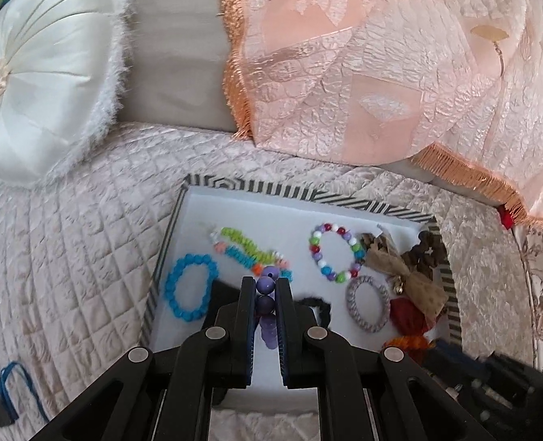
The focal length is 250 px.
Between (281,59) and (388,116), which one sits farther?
(388,116)

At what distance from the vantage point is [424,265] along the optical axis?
0.853ft

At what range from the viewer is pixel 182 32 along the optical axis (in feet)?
0.89

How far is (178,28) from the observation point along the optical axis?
264 mm

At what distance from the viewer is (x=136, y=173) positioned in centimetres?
30.4

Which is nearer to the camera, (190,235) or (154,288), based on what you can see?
(154,288)

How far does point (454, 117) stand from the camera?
26.3 cm

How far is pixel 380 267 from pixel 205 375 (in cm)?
24.9

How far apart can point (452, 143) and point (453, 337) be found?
277 mm

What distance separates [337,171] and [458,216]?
247 millimetres

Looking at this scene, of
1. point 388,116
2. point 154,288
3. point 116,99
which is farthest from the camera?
point 388,116

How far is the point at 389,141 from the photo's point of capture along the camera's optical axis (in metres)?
0.32

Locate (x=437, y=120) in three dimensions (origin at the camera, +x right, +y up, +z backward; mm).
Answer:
(234, 141, -273)

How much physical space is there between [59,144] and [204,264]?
0.834 feet

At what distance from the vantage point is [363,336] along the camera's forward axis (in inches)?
8.92

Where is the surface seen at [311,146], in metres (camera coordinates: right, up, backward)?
(0.060, 0.110, -0.357)

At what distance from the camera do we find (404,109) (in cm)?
28.2

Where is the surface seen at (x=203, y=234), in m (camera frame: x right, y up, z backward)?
(-0.073, -0.015, -0.263)

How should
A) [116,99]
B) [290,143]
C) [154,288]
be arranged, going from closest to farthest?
[154,288] → [116,99] → [290,143]

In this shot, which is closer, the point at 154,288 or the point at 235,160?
the point at 154,288

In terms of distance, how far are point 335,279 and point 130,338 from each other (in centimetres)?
22.0

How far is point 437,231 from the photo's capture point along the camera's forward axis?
11.16 inches

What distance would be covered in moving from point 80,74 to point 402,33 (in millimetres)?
414
